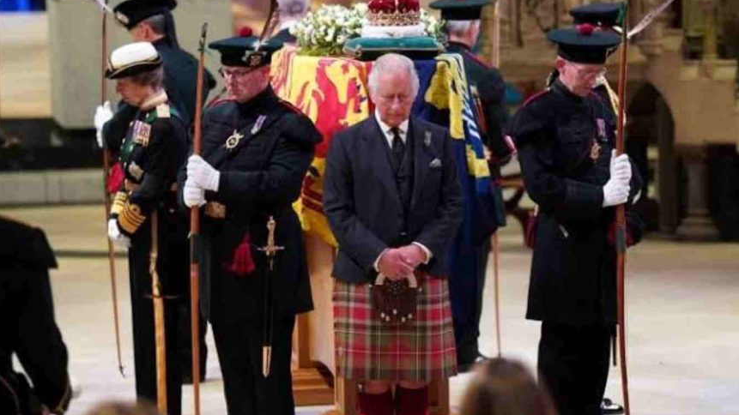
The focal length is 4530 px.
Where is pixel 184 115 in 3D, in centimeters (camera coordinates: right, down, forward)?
(-81, -41, 1990)

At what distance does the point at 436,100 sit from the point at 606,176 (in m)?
1.79

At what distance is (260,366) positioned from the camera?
57.8 ft

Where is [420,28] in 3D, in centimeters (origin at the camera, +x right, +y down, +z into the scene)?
(21, -75, 1892)

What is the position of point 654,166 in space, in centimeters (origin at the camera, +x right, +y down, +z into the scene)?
(239, -34, 3792)

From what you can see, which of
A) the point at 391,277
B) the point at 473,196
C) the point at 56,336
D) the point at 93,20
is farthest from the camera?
the point at 93,20

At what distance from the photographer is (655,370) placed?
2284 cm

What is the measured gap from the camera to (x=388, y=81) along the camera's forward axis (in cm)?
1698

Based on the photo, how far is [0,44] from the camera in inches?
1825

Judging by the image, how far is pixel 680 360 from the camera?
23320 millimetres

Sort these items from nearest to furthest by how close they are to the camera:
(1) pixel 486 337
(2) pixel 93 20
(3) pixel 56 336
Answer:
(3) pixel 56 336, (1) pixel 486 337, (2) pixel 93 20

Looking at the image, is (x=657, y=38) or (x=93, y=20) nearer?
(x=657, y=38)

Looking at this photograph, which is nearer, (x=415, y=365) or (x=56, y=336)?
(x=56, y=336)

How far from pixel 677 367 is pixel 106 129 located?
13.6 ft

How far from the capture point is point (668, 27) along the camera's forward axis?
3233cm

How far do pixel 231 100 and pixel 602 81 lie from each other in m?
2.18

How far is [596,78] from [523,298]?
9236 millimetres

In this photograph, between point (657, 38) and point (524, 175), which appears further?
point (657, 38)

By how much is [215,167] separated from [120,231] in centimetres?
197

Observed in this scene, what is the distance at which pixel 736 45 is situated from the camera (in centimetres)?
3305

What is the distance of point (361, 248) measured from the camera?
16.8 metres

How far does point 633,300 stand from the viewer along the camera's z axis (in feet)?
89.1

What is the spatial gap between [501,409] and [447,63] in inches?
398
